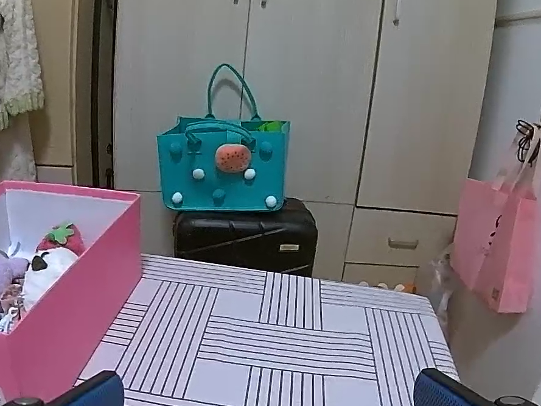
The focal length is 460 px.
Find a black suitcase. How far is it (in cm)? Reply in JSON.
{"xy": [245, 236], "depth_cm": 106.0}
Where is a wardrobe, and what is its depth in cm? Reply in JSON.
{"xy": [311, 33], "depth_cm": 104.2}
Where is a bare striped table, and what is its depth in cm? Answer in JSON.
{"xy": [274, 367], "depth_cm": 42.6}
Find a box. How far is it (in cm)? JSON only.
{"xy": [54, 313], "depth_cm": 32.0}
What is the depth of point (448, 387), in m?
0.115
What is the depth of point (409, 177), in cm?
124.3
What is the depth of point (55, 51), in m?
1.107
